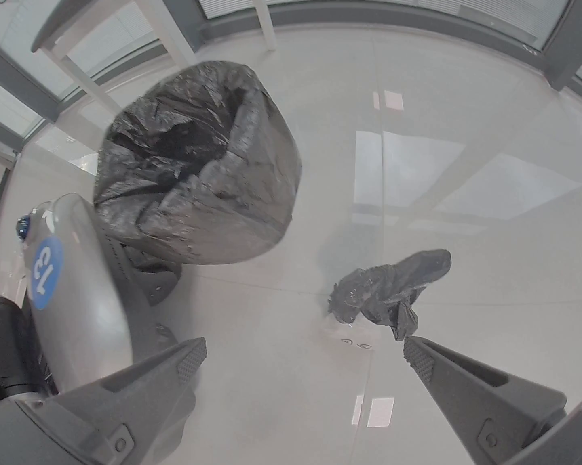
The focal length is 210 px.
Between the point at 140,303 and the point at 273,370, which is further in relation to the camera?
the point at 273,370

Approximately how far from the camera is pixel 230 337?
1.193 feet

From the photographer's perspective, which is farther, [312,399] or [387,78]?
[387,78]

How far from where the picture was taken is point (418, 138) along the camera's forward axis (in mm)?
376

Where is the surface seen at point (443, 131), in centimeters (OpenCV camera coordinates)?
(33.3, -22.6, 36.8)

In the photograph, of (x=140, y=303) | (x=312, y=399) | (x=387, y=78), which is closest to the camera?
(x=140, y=303)

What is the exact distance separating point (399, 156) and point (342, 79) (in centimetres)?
25.3

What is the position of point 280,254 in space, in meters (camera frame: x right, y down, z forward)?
(-0.020, 0.040, 0.382)

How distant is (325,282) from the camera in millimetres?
354

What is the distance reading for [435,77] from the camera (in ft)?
1.30

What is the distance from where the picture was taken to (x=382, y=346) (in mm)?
306

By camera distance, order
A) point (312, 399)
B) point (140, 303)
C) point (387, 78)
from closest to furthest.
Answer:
point (140, 303) → point (312, 399) → point (387, 78)

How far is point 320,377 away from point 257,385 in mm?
120

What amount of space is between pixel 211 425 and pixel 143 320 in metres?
0.31

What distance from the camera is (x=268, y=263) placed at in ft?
1.26

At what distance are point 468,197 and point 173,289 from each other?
63.6cm

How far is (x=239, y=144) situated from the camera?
0.531 ft

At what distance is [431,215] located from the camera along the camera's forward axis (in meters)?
0.34

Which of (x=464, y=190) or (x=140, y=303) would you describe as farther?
(x=464, y=190)

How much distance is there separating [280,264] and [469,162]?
0.45 meters

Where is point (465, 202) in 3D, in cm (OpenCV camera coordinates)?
(34.0, -6.3, 33.0)

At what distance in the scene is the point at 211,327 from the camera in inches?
14.78

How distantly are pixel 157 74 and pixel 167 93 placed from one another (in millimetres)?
762
